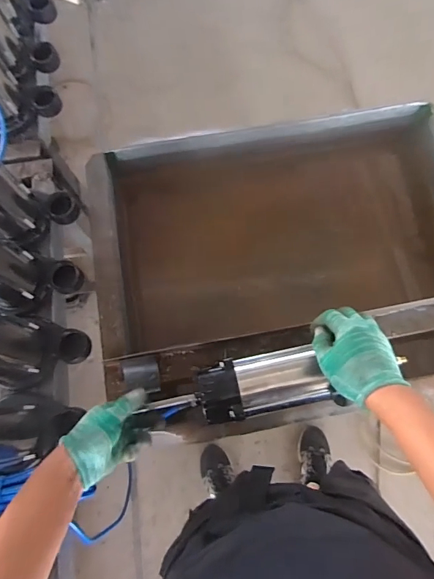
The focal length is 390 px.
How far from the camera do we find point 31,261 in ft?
2.314

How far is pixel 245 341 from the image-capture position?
0.679 meters

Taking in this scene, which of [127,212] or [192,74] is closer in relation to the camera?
[127,212]

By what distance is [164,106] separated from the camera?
1.729 metres

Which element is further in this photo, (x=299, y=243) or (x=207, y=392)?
(x=299, y=243)

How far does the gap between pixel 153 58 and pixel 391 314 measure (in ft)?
5.057

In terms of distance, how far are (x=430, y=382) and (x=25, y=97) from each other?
3.077 ft

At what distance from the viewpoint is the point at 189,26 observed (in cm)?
167.0

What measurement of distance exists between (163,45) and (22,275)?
4.666ft

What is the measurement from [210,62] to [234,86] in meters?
0.142

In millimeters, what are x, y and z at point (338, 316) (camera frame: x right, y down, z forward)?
(164, 36, 518)

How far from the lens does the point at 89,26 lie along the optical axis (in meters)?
1.705

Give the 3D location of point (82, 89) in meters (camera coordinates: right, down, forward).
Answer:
(-0.542, -0.821, 1.657)

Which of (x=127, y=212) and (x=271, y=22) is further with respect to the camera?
(x=271, y=22)

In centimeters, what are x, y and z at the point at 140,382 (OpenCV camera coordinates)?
(-12.5, 15.6, 66.3)

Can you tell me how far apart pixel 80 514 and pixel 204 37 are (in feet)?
6.061

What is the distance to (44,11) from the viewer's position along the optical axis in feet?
2.879

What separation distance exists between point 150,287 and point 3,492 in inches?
17.89

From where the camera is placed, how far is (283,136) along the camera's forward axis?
798 millimetres

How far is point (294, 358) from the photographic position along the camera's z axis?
0.581 metres

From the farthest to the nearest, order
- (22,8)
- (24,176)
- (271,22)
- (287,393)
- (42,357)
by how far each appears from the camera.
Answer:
(271,22), (22,8), (24,176), (42,357), (287,393)

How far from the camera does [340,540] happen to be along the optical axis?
32.0 centimetres

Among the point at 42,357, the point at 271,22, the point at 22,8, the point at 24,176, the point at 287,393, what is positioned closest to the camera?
the point at 287,393
